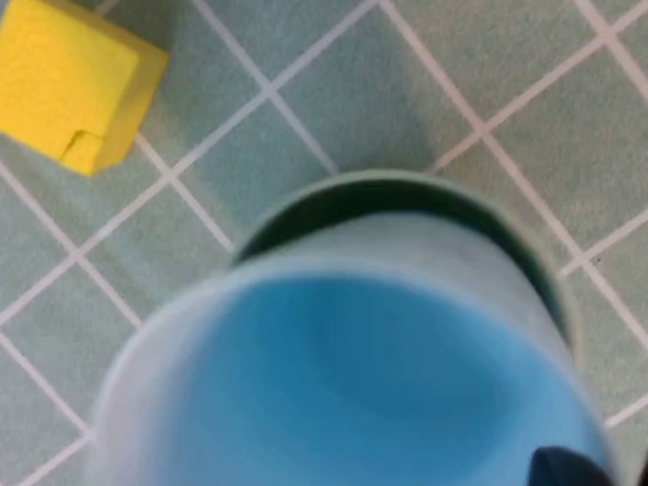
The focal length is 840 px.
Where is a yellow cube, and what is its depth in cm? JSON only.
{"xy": [67, 84], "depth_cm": 25.4}
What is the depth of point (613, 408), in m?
0.298
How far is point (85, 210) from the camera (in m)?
0.300
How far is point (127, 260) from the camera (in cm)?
30.3
